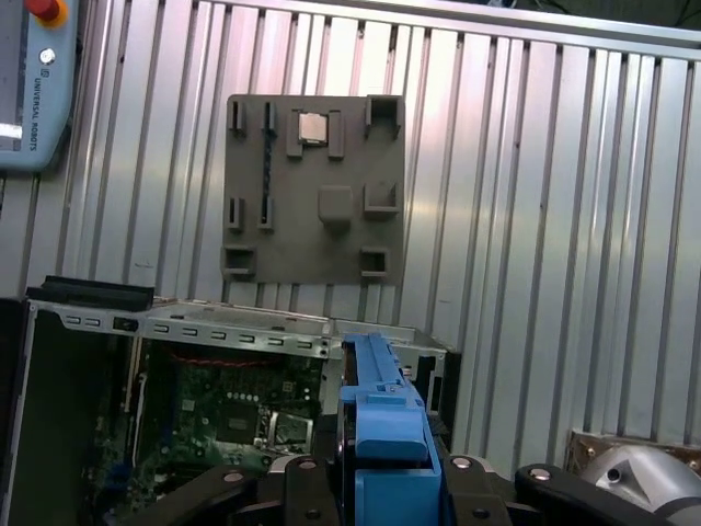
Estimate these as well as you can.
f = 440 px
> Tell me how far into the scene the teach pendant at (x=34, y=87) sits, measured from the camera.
Around 47.4cm.
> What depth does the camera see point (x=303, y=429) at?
Around 48.0cm.
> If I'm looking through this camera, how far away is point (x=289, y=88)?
Around 51.4cm.
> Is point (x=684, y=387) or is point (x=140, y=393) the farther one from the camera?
Point (x=684, y=387).
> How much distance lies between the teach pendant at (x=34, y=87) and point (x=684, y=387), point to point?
Around 81.7cm.
